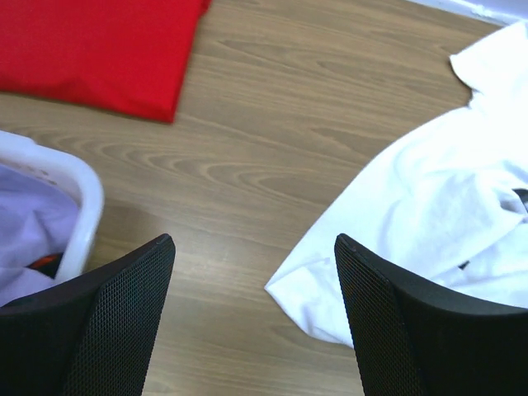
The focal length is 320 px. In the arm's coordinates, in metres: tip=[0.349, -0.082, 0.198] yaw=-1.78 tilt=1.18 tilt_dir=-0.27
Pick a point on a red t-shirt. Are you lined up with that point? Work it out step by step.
Red t-shirt: at (99, 49)
Spot straight below the gripper: (237, 275)
Gap right in the picture ≈ -0.154 m
Gap up in the picture ≈ 0.233 m
Picture right, in the arm's axes = (cos(yaw), sin(yaw)) = (cos(-1.78), sin(-1.78)) = (-0.208, -0.978)
Picture up, in the arm's axes = (-sin(yaw), cos(yaw)) = (0.978, -0.208)
Move = gap right × picture right + gap up × picture up = -0.154 × (-0.208, -0.978) + 0.233 × (0.978, -0.208) = (0.260, 0.102) m
Goal = tip + move = (0.349, -0.082) + (0.260, 0.102) = (0.609, 0.020) m
Length of the move = √(0.260² + 0.102²) = 0.279 m
Lined up (within 0.02 m)? 0.279 ≥ 0.02, so no
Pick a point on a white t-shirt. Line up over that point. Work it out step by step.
White t-shirt: at (429, 214)
Spot straight below the gripper: (237, 275)
Gap right in the picture ≈ 0.214 m
Gap up in the picture ≈ 0.067 m
Picture right, in the arm's axes = (cos(yaw), sin(yaw)) = (cos(-1.78), sin(-1.78)) = (-0.208, -0.978)
Picture up, in the arm's axes = (-sin(yaw), cos(yaw)) = (0.978, -0.208)
Move = gap right × picture right + gap up × picture up = 0.214 × (-0.208, -0.978) + 0.067 × (0.978, -0.208) = (0.021, -0.223) m
Goal = tip + move = (0.349, -0.082) + (0.021, -0.223) = (0.370, -0.305) m
Length of the move = √(0.021² + (-0.223)²) = 0.224 m
Lined up before moving (within 0.02 m)? 0.224 ≥ 0.02, so no
